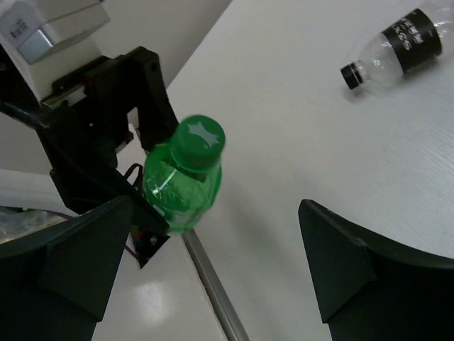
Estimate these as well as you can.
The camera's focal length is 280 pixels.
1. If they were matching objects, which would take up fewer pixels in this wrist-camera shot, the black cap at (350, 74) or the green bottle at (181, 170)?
The black cap
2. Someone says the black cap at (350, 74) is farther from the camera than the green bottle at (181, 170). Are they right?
Yes
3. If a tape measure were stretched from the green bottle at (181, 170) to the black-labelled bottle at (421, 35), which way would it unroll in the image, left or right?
Right
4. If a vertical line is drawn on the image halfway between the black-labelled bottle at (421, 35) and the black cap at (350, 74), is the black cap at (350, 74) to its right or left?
Left
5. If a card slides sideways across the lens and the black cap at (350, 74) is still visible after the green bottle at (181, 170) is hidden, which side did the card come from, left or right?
Left
